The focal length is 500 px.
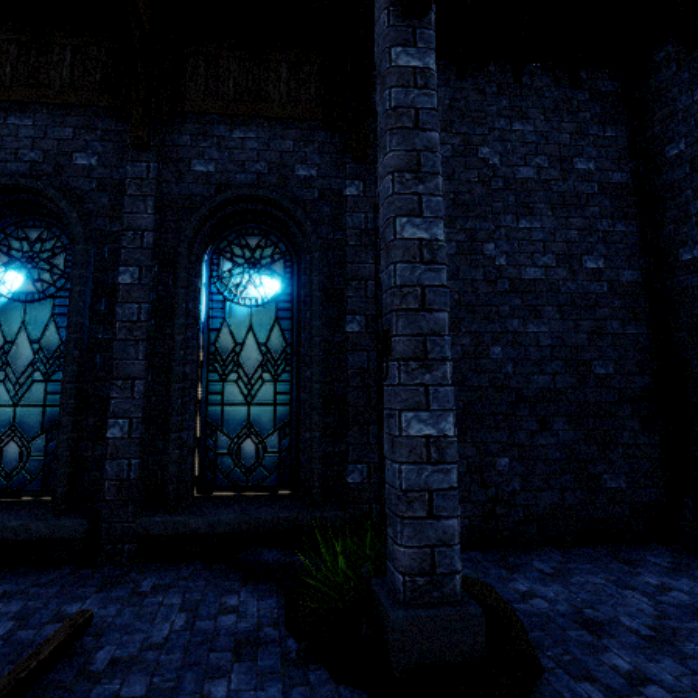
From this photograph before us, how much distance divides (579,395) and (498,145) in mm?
3849

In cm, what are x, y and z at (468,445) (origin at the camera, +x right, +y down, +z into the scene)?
(159, 126, 695)

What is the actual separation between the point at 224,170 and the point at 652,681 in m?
6.81

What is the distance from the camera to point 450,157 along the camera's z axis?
725 centimetres

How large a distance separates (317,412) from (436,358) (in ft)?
8.72

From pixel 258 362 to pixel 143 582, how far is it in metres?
2.88

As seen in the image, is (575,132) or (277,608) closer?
(277,608)

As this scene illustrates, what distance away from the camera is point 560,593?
18.0 feet

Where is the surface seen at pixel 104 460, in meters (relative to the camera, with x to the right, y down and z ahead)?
(-3.01, 1.35, 6.10)

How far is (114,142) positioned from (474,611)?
22.3ft

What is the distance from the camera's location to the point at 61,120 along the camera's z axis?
20.8 feet

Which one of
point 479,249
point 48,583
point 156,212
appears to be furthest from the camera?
point 479,249

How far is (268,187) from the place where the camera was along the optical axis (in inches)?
266

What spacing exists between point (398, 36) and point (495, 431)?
502 centimetres

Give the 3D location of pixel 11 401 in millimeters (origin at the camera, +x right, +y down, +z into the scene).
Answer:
(-4410, 667, 6351)

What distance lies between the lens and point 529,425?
7.11 m

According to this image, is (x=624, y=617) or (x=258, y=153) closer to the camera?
(x=624, y=617)

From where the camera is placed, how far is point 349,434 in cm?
661

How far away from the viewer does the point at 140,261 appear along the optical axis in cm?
632

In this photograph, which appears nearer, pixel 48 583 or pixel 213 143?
pixel 48 583

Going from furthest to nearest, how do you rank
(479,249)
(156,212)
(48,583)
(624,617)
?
(479,249) → (156,212) → (48,583) → (624,617)

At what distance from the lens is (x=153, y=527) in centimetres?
583

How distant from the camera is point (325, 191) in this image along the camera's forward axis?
271 inches
